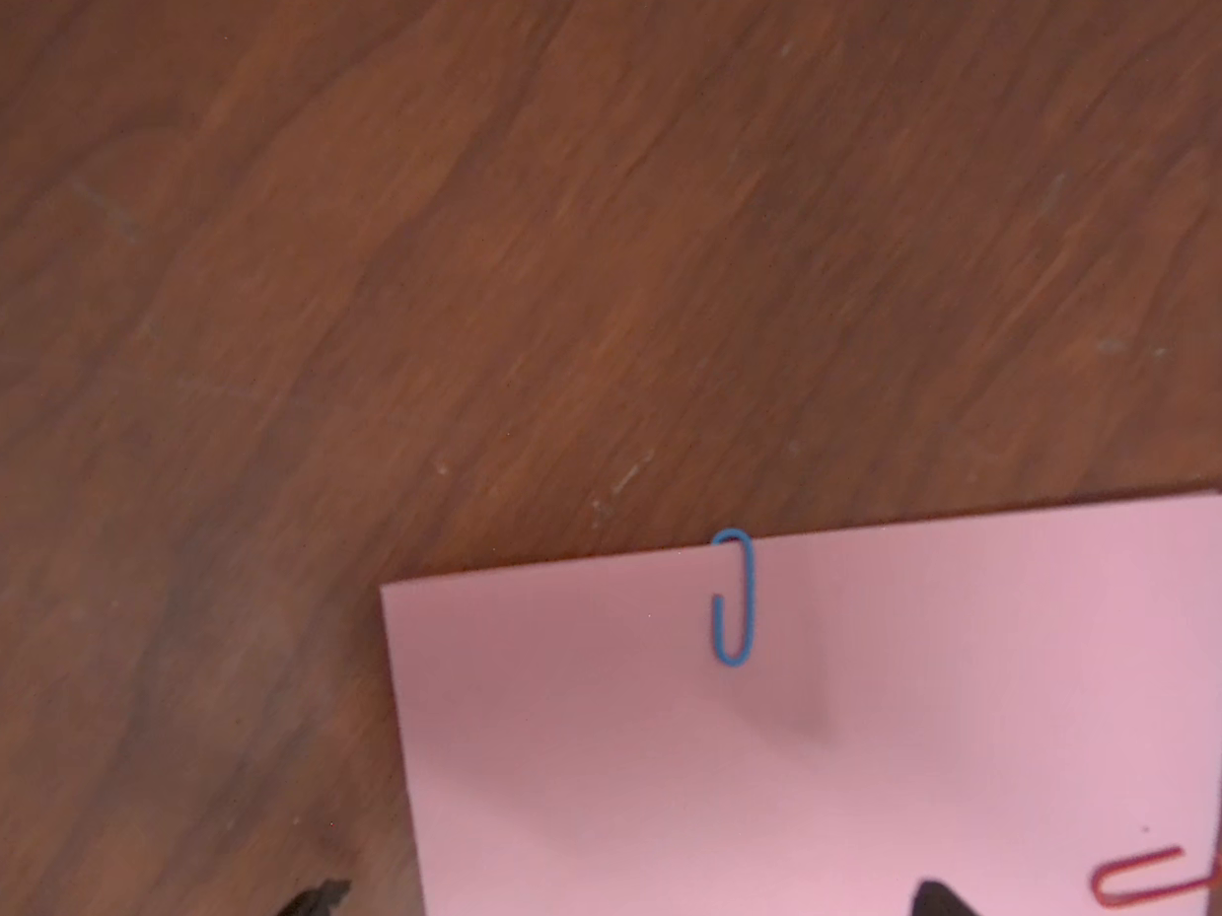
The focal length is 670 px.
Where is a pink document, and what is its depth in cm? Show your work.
Location: (688, 824)
Edge pixels: (421, 868), (1220, 795)
Apparent span = √((1220 - 421)² + (868 - 795)²) = 802 px
Real span ≈ 15.2 cm
Distance = focal length · real span / apparent span = 670 · 15.2 / 802 = 12.7 cm
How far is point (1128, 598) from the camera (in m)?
0.121
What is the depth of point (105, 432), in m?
0.096
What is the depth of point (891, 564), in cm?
11.4
